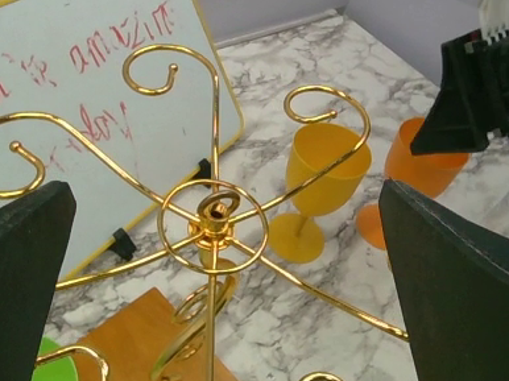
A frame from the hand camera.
(1) How far apart are the fingertips and the whiteboard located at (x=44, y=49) (inches)? Leave out the unit.
Solution: 17.3
